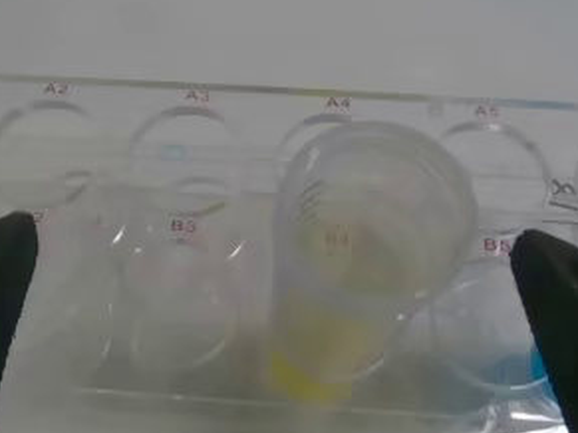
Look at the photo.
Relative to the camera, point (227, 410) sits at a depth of 20 cm.
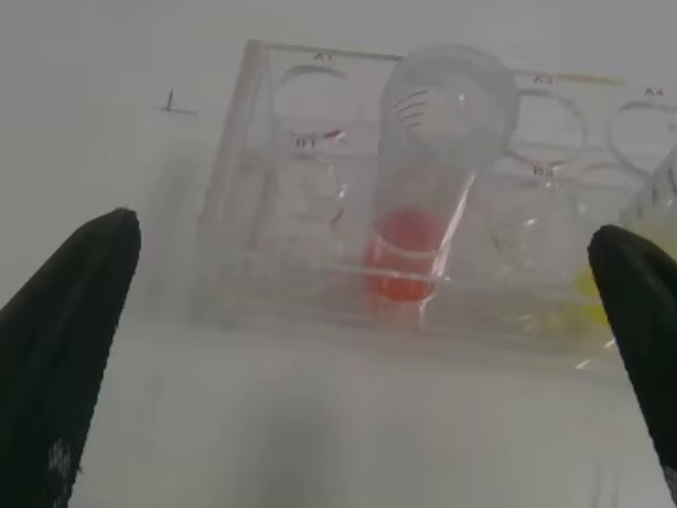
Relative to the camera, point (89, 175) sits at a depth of 27 cm.
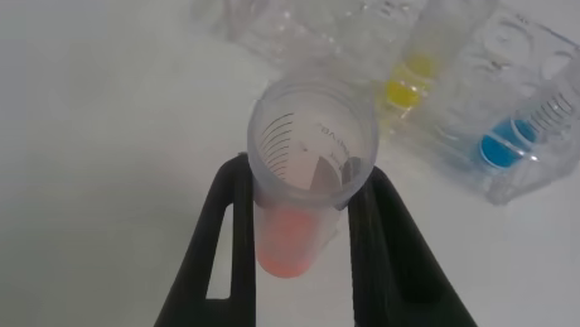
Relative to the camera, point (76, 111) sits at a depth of 30 cm.
